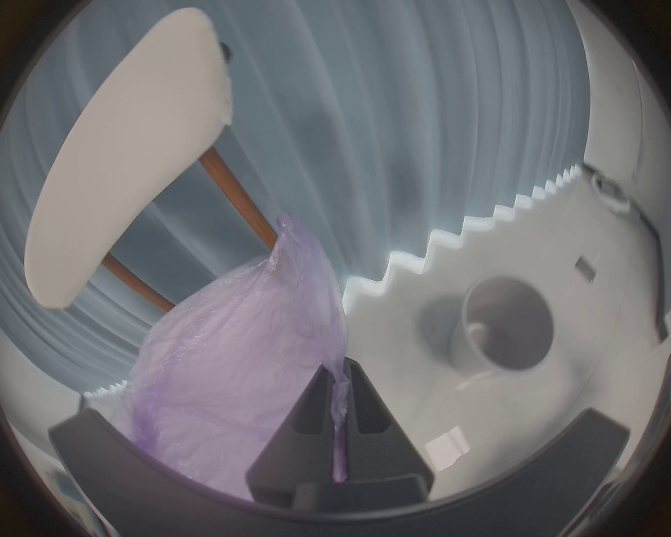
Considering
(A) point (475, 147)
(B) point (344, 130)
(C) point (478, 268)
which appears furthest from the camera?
(C) point (478, 268)

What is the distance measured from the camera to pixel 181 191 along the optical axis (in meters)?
0.285

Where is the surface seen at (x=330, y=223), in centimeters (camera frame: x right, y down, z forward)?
(-1.3, -13.3, 52.3)

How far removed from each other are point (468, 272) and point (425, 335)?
307 mm

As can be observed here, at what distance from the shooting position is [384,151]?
42.1 centimetres

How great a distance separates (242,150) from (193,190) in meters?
0.150

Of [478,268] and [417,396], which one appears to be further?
[478,268]

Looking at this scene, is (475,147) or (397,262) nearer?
(475,147)

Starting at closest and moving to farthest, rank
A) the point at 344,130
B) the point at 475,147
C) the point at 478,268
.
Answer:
the point at 344,130, the point at 475,147, the point at 478,268

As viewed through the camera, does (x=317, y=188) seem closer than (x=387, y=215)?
Yes

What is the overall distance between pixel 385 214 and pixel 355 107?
33.7cm

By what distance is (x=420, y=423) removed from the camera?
0.365 m

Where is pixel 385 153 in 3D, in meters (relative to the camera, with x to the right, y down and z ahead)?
(0.136, -0.310, 0.425)

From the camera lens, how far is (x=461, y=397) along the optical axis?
0.370 metres

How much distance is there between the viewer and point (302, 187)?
0.412 meters

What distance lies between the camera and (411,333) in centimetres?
54.0

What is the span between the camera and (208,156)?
18.7 centimetres

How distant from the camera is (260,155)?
0.966ft

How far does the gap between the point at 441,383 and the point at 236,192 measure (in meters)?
0.655

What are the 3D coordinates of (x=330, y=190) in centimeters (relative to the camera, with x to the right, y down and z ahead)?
(-1.2, -19.6, 42.9)

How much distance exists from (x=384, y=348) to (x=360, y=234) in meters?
0.363

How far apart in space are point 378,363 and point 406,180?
0.551 m

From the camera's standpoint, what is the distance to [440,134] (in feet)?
1.371
